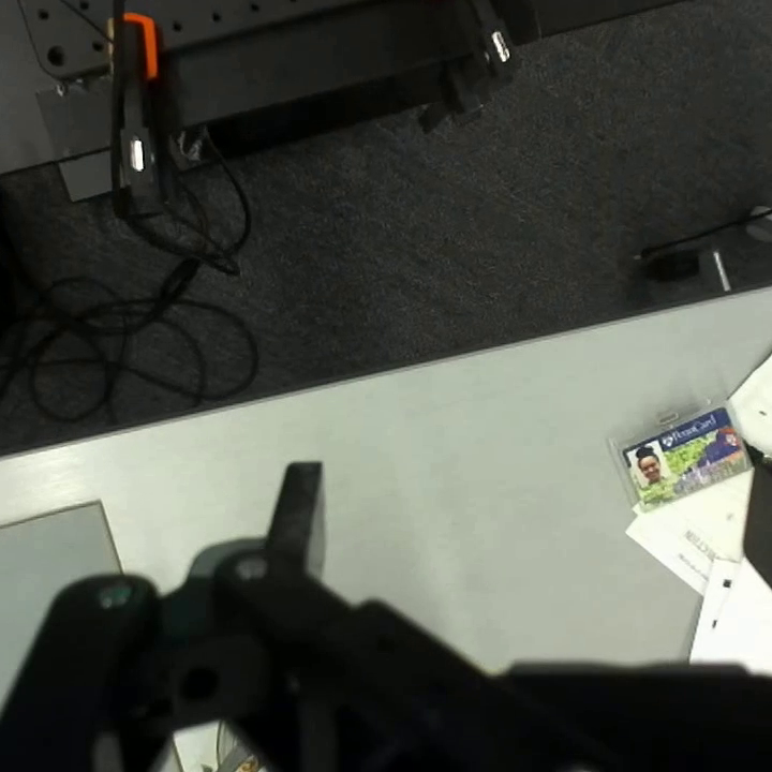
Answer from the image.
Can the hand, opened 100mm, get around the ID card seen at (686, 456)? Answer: yep
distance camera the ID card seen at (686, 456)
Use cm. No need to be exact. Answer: 61
